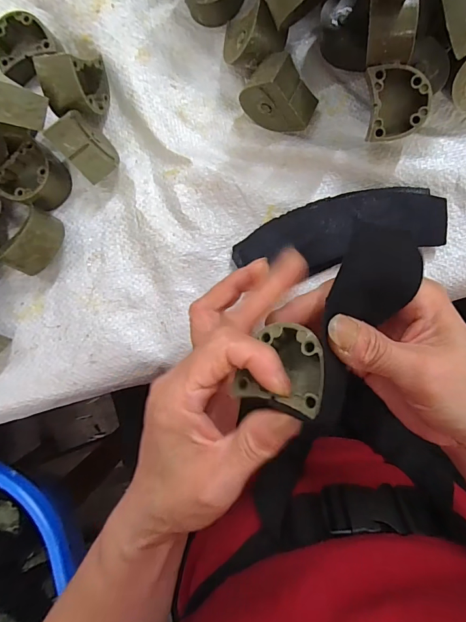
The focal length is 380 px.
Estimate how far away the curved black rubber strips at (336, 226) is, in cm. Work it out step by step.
Edge pixels: (232, 257), (447, 207)
True size ≈ 16.0 cm
Size in pixels = √((447 - 232)² + (257 - 207)²) = 221 px
Depth = focal length · true size / size in pixels = 380 · 16.0 / 221 = 27.5 cm
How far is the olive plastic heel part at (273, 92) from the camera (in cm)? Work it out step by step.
Edge pixels: (259, 64), (300, 132)
True size ≈ 5.6 cm
Size in pixels = √((300 - 259)² + (132 - 64)²) = 79 px
Depth = focal length · true size / size in pixels = 380 · 5.6 / 79 = 26.9 cm
